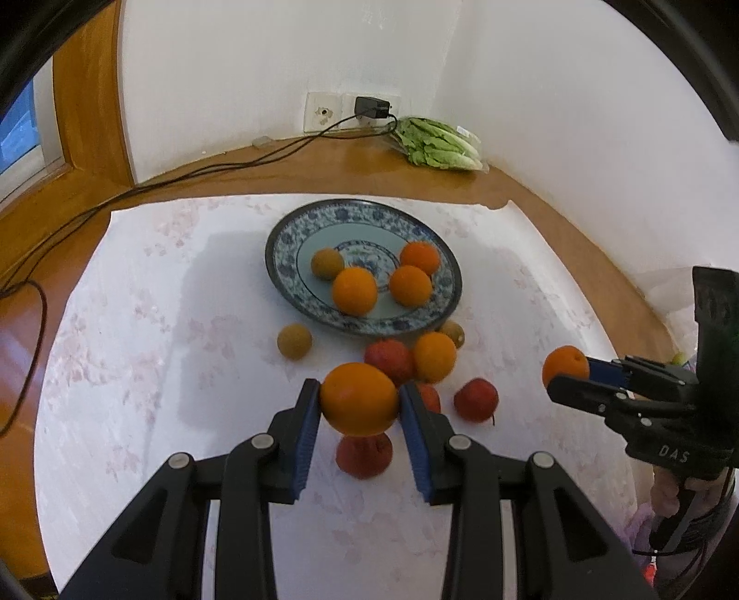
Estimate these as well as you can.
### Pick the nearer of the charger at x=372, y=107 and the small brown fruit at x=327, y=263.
the small brown fruit

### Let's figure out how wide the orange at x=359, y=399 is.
1.2 inches

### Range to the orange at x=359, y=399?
4.1 inches

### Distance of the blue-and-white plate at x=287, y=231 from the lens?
9.8 inches

